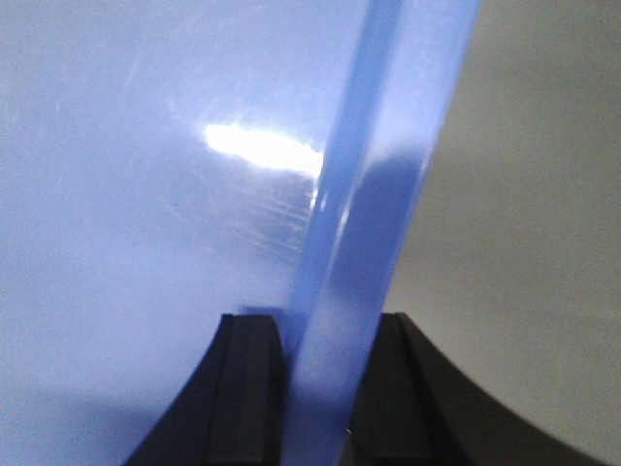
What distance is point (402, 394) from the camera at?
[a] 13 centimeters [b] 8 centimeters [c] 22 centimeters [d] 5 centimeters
b

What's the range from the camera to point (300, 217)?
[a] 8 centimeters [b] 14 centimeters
b

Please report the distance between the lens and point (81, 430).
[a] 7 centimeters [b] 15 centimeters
b

